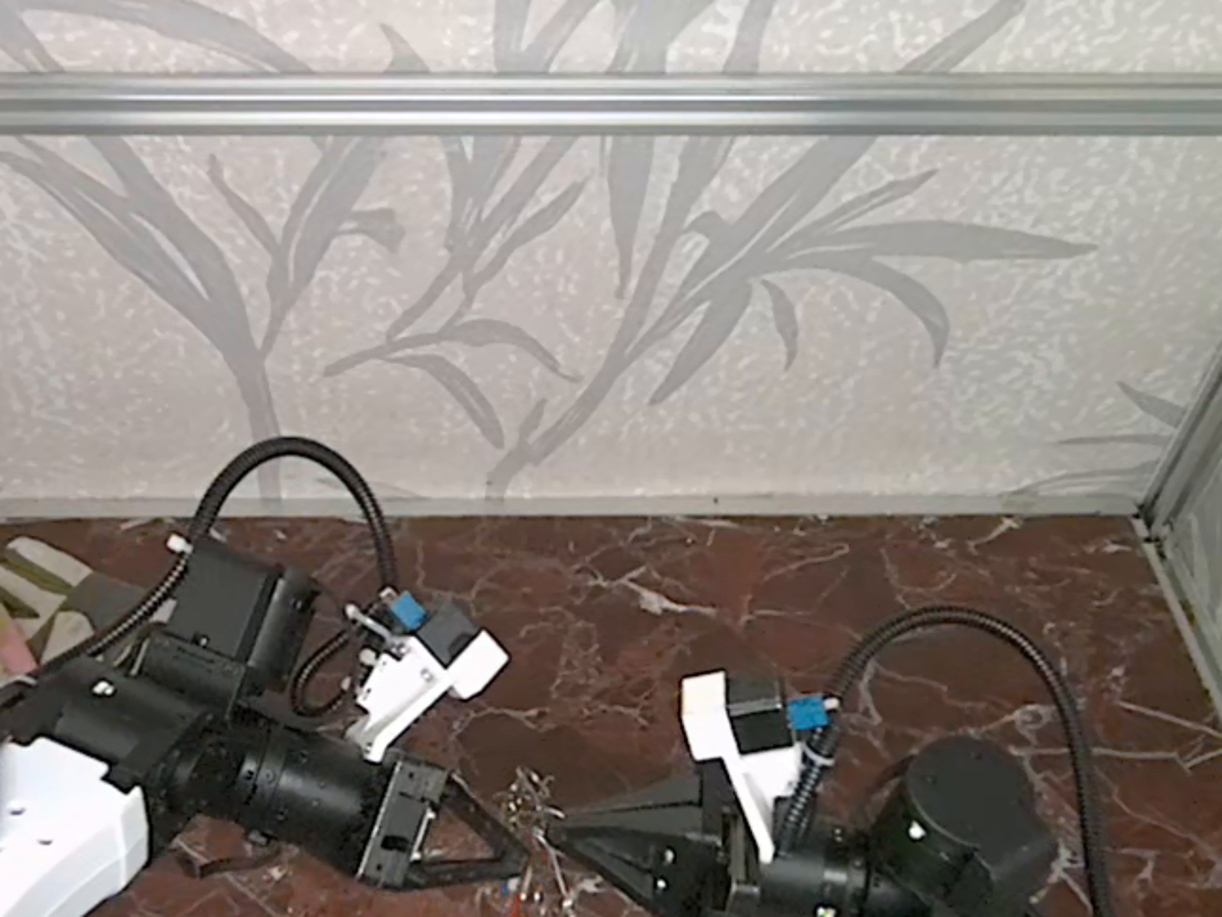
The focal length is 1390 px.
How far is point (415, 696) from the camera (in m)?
0.70
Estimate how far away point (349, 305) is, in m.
1.12
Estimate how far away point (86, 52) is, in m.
0.96
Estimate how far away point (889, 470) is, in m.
1.27
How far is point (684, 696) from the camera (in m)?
0.66
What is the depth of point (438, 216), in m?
1.06
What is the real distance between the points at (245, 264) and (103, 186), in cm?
12.1
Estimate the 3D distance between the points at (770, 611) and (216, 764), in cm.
68.6
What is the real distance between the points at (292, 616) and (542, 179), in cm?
52.6
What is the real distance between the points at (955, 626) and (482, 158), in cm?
55.0
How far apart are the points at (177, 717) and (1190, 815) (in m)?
0.82
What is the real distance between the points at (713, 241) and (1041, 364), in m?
0.32
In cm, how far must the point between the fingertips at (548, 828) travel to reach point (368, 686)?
11.7
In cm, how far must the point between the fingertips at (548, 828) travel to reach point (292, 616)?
17.2
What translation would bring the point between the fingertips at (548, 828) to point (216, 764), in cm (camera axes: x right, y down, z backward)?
-15.2, -4.3, 10.4
